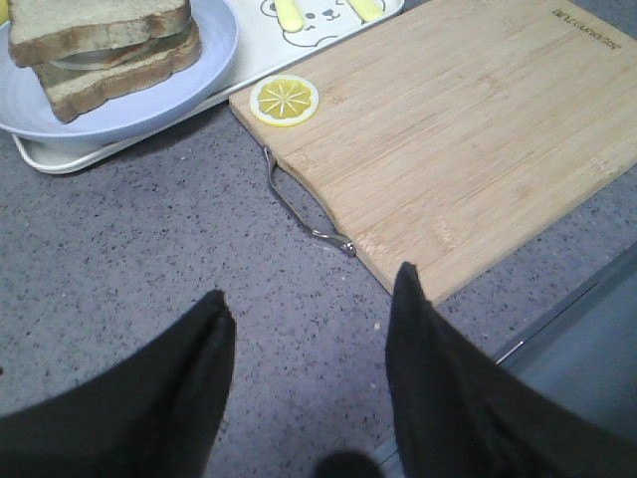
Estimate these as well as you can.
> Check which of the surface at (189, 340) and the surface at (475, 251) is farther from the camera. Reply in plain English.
In this photo, of the surface at (189, 340) and the surface at (475, 251), the more distant one is the surface at (475, 251).
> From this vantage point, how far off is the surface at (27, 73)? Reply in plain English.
The z-distance from the camera to the surface at (27, 73) is 43.7 cm.
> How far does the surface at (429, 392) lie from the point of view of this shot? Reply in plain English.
The photo places the surface at (429, 392) at a depth of 9.5 cm.
